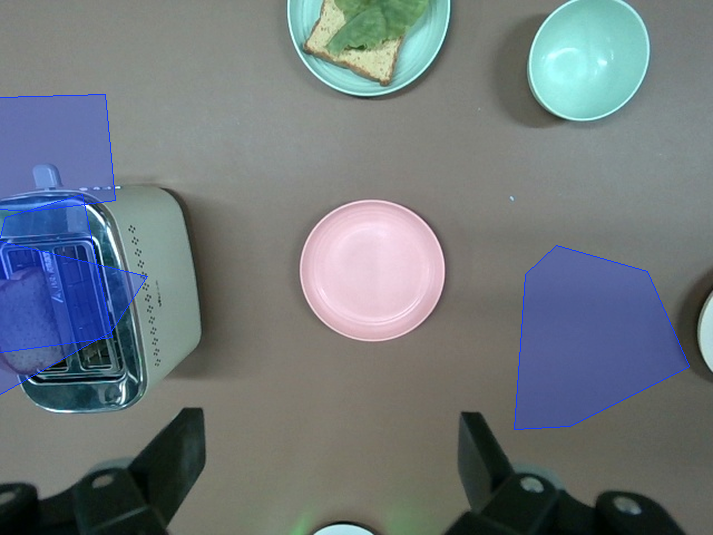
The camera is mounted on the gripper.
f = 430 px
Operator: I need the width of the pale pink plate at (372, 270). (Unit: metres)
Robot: 0.201 m
